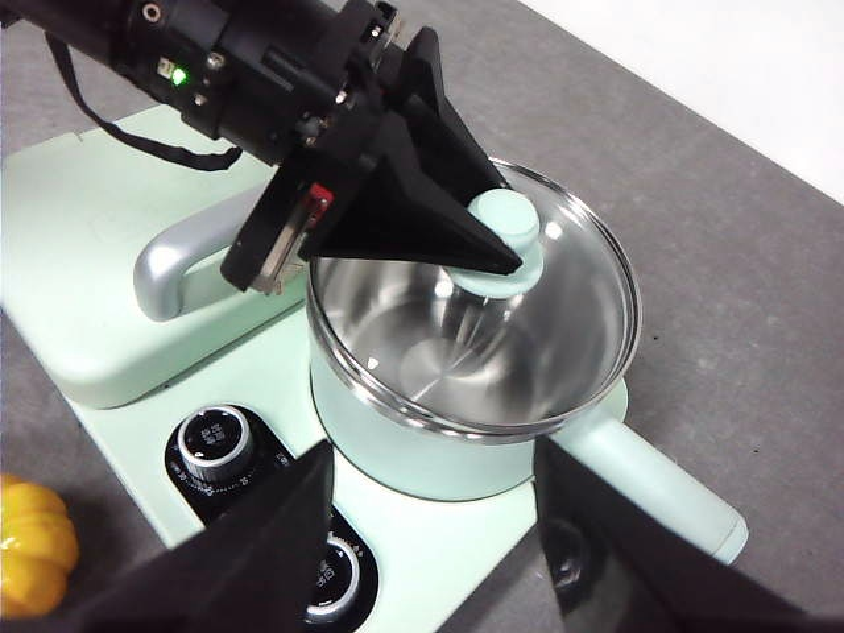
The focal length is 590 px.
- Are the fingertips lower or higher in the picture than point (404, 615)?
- Higher
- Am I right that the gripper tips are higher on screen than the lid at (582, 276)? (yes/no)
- No
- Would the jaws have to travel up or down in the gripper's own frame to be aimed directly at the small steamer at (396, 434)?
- Down
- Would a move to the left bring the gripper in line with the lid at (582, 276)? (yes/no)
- No
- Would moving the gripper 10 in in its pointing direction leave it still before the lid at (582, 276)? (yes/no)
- No
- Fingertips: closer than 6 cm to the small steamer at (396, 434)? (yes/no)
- No
